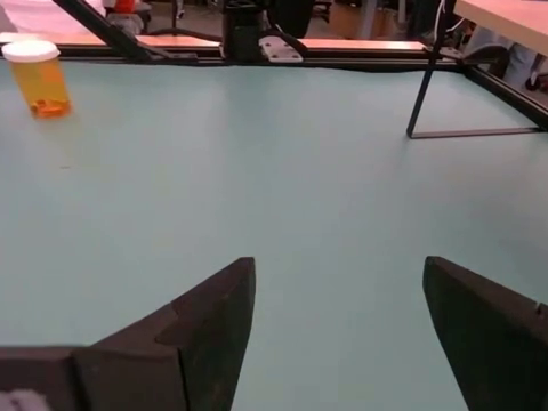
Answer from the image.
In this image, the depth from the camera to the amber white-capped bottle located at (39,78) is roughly 38 cm.
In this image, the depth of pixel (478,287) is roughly 8 cm.
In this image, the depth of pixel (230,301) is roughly 8 cm.
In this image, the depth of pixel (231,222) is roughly 29 cm.
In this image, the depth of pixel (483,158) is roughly 39 cm.
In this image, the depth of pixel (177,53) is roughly 53 cm.
